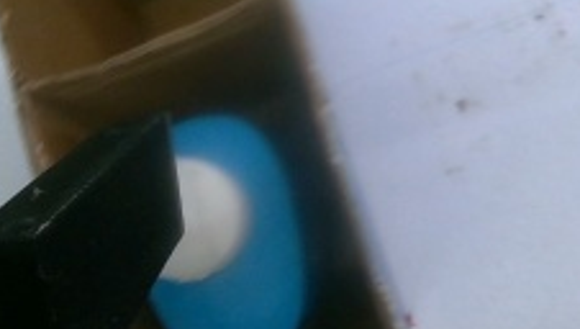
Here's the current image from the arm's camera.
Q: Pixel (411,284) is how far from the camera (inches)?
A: 12.9 in.
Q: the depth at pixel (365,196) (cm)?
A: The depth is 33.5 cm.
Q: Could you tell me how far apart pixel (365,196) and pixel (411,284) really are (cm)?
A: approx 5.8 cm
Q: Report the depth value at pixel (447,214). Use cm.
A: Around 32.7 cm.
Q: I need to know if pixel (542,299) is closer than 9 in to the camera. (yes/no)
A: no
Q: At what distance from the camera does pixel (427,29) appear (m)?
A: It's about 0.337 m away.
